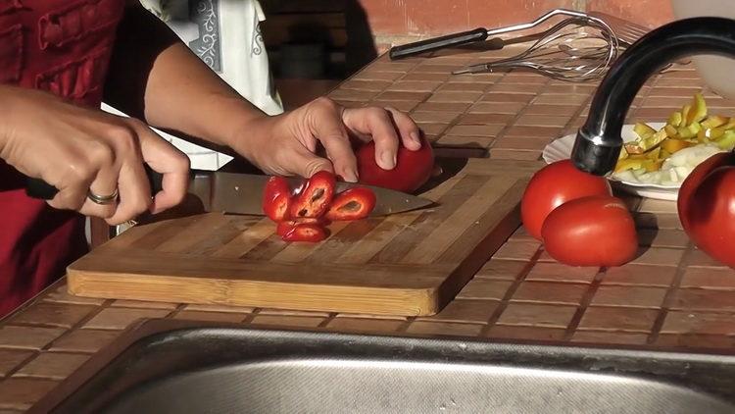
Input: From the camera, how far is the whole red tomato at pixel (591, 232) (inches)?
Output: In camera coordinates, the whole red tomato at pixel (591, 232) has a depth of 57.6 inches.
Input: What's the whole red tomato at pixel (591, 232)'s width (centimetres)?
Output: Width-wise, the whole red tomato at pixel (591, 232) comes in at 6.8 centimetres.
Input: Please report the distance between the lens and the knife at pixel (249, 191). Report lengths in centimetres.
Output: Seen from the camera, the knife at pixel (249, 191) lies at a depth of 160.1 centimetres.
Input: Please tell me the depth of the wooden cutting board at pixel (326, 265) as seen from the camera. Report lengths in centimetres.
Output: From where the picture was taken, the wooden cutting board at pixel (326, 265) is about 146.7 centimetres away.
